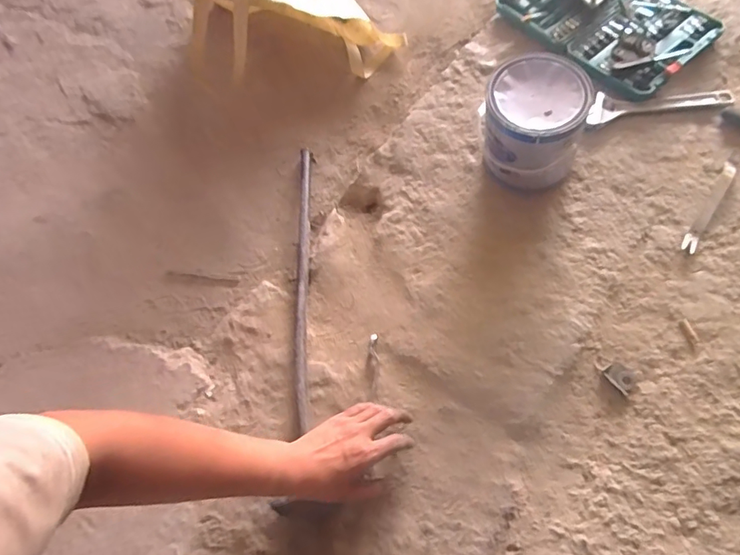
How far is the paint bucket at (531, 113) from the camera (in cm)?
77.2
